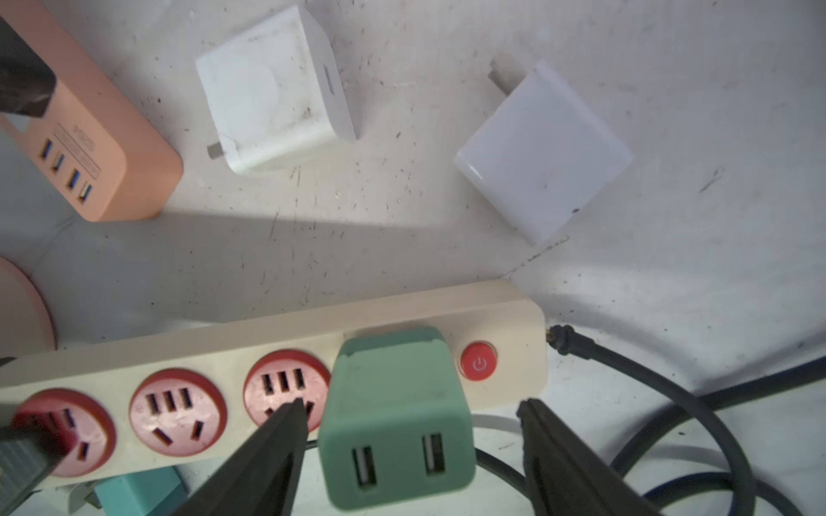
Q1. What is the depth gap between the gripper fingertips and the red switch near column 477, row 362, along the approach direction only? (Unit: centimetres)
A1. 2.4 centimetres

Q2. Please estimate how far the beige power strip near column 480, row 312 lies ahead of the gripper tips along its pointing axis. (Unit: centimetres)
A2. 3.2 centimetres

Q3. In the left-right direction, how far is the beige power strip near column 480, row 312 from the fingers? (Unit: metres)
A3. 0.028 metres right

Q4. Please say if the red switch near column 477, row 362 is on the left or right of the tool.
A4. right

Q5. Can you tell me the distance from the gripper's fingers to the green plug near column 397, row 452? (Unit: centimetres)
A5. 1.8 centimetres

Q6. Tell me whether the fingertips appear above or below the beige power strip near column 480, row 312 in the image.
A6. below

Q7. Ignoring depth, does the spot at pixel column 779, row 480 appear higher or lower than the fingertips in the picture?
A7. lower

